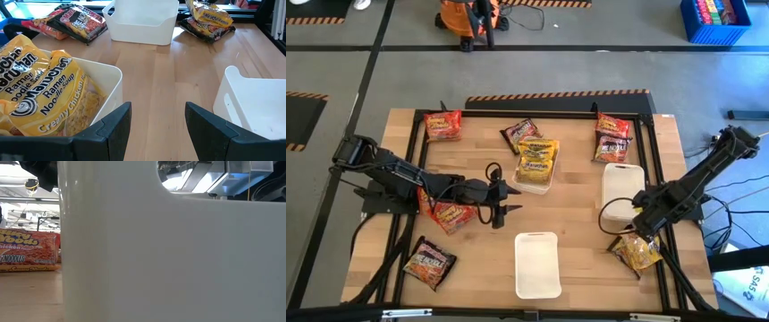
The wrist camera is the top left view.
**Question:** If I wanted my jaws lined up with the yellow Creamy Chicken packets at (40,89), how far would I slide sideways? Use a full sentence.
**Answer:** The side-to-side move that centers the gripper on the yellow Creamy Chicken packets at (40,89) is 5.0 inches left.

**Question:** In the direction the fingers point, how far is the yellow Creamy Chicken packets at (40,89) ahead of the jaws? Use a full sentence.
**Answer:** Ignoring sideways offset, the yellow Creamy Chicken packets at (40,89) is ahead of the fingertips along the tool axis by 2.1 inches.

